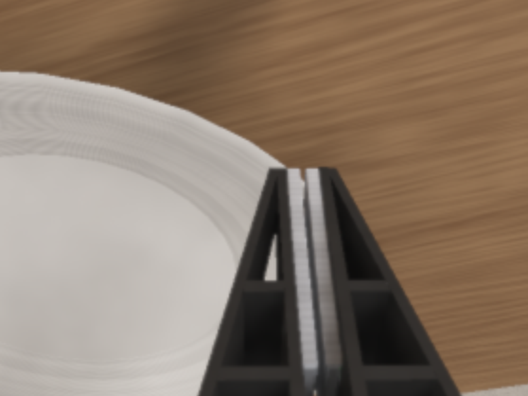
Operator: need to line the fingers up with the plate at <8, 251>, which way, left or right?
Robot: Left!
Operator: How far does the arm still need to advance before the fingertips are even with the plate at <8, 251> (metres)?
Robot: It's 0.058 metres.
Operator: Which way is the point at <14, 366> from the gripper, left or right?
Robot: Looks like left.
